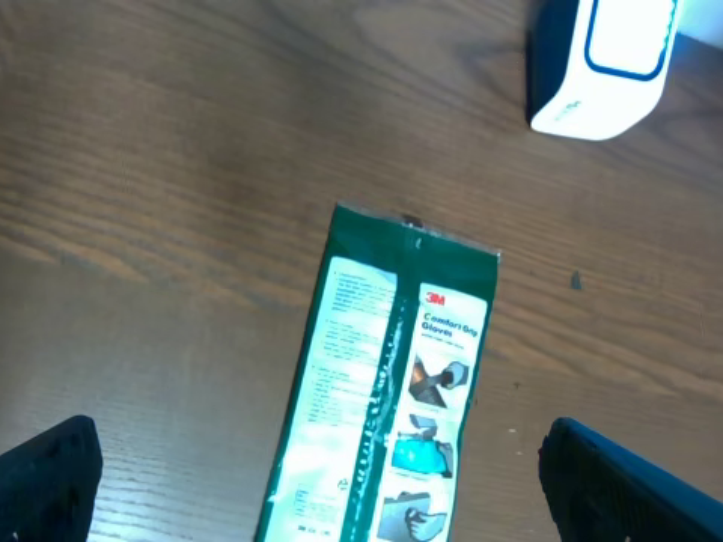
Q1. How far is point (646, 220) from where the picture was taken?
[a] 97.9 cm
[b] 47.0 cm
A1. b

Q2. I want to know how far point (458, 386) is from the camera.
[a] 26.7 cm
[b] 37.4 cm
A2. b

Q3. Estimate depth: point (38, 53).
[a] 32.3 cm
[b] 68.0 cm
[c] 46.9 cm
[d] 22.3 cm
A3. a

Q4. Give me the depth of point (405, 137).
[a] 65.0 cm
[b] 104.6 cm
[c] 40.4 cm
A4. c

